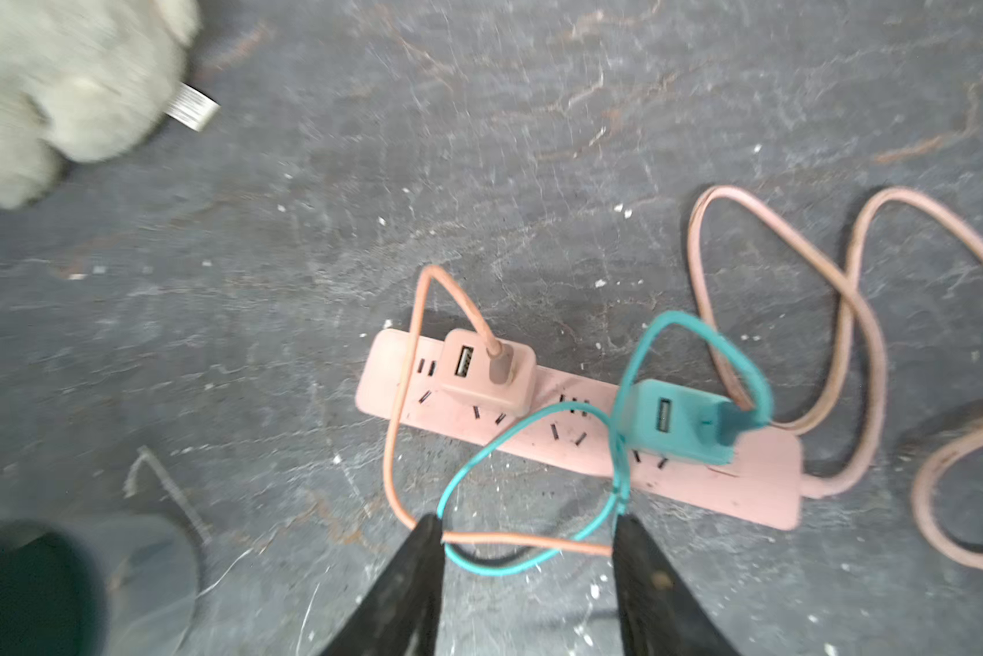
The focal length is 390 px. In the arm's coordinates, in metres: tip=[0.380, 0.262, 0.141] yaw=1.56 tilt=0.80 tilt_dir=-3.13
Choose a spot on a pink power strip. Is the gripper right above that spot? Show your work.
Pink power strip: pixel (753, 488)
Where the gripper would land: (541, 489)
Offset right in the picture ~ 0.105 m
Offset up in the picture ~ 0.002 m
Picture right, in the arm's axes = (cos(yaw), sin(yaw)) = (cos(1.56), sin(1.56)) = (0.011, 1.000)
Picture up, in the arm's axes = (-sin(yaw), cos(yaw)) = (-1.000, 0.011)
Move = offset right * picture right + offset up * picture up = 0.105 * (0.011, 1.000) + 0.002 * (-1.000, 0.011) = (-0.001, 0.105) m
Target = tip + move = (0.380, 0.262) + (-0.001, 0.105) = (0.379, 0.367) m
Length of the move = sqrt((-0.001)**2 + 0.105**2) = 0.105 m
Lined up (within 0.02 m)? 0.105 >= 0.02, so no
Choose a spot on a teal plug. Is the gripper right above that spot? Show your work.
Teal plug: pixel (683, 423)
Where the gripper would land: (541, 489)
Offset right in the picture ~ 0.058 m
Offset up in the picture ~ 0.028 m
Picture right, in the arm's axes = (cos(yaw), sin(yaw)) = (cos(1.56), sin(1.56)) = (0.011, 1.000)
Picture up, in the arm's axes = (-sin(yaw), cos(yaw)) = (-1.000, 0.011)
Move = offset right * picture right + offset up * picture up = 0.058 * (0.011, 1.000) + 0.028 * (-1.000, 0.011) = (-0.027, 0.058) m
Target = tip + move = (0.380, 0.262) + (-0.027, 0.058) = (0.353, 0.320) m
Length of the move = sqrt((-0.027)**2 + 0.058**2) = 0.064 m
Lined up (within 0.02 m)? 0.064 >= 0.02, so no
